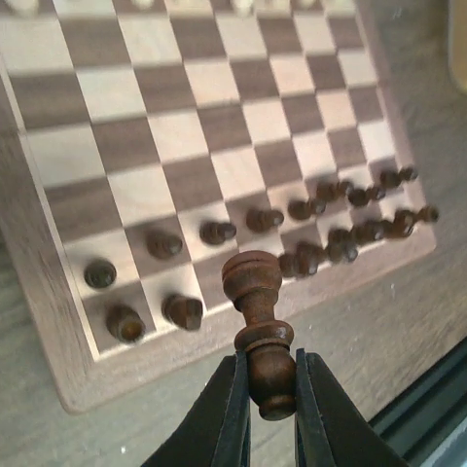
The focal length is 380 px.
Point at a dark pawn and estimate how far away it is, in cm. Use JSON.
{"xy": [261, 221], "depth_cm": 23.0}
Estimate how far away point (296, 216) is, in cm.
25.2
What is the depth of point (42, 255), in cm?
18.8
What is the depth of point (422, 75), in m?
0.37
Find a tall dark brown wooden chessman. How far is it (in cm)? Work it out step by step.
Position in the image: (250, 274)
Opposite edges: (246, 252), (280, 418)
Size in pixels = √((280 − 246)² + (418 − 252)²) = 169 px
Actual size ≈ 4.5 cm
Depth = focal length × actual size ÷ size in pixels = 380 × 4.5 ÷ 169 = 10.1 cm
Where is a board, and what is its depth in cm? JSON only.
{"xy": [174, 116], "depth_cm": 22.5}
